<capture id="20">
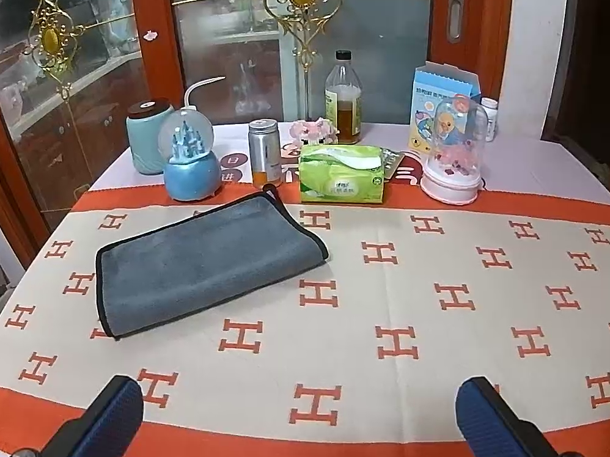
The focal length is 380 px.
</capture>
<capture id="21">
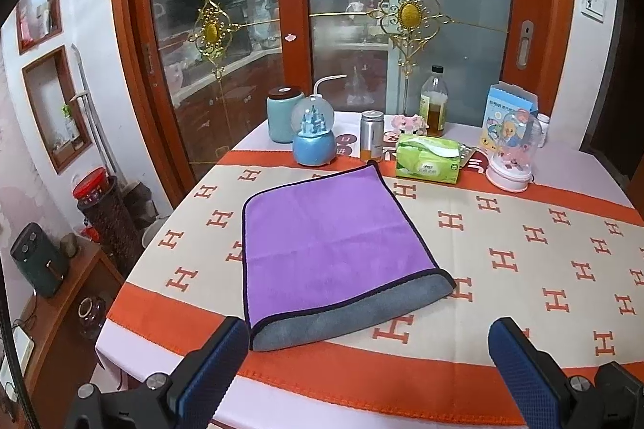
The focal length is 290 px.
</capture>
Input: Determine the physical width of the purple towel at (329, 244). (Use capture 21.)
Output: 29.5 centimeters
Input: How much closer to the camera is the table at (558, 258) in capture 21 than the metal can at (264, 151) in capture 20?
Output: 14.2 centimeters
